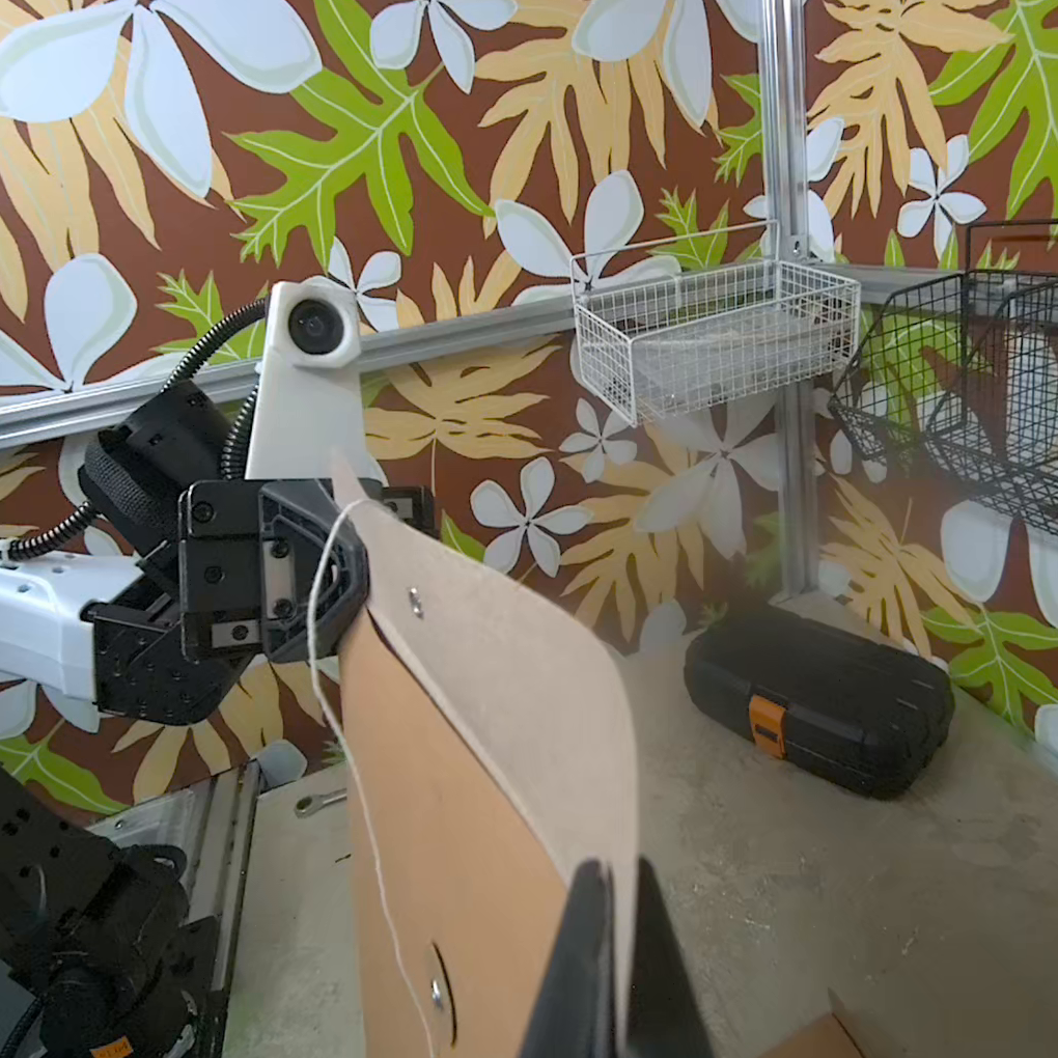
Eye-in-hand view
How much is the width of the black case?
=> about 14 cm
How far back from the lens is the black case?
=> about 65 cm
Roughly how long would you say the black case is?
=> about 25 cm
